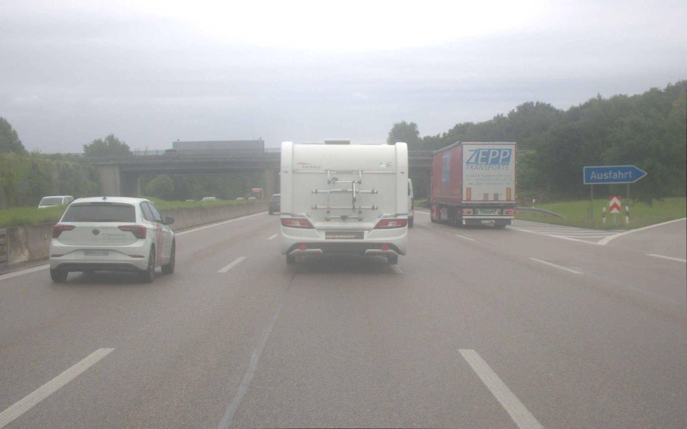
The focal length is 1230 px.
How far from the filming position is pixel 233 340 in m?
12.9

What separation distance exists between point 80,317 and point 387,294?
216 inches

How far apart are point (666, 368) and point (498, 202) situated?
43908 millimetres

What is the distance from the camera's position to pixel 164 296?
18.3 metres

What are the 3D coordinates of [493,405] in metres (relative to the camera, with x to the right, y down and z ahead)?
(1.11, 1.42, 8.93)

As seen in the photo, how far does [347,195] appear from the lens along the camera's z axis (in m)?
22.2

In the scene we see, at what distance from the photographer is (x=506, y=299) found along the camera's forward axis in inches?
716

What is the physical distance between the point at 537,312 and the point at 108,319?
5.53 m

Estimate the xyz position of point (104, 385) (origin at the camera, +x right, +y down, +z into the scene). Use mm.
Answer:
(-1893, 1396, 9804)

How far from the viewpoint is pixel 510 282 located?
71.3ft

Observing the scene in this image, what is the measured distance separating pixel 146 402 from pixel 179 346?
3.31 meters

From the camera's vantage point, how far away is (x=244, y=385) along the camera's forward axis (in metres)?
9.84

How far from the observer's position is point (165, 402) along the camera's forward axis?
9016mm

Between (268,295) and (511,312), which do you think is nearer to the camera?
(511,312)

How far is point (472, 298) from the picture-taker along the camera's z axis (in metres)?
18.2

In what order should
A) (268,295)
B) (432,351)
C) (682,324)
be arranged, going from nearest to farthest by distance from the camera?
1. (432,351)
2. (682,324)
3. (268,295)

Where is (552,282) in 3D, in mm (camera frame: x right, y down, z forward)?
(3734, 1269, 21653)

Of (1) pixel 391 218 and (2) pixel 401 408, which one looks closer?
(2) pixel 401 408

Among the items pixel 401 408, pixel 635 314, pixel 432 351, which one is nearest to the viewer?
pixel 401 408

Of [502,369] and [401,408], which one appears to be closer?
[401,408]

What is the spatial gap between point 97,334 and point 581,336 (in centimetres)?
530

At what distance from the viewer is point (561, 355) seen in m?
11.9

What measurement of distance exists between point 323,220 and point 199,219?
34.9 metres
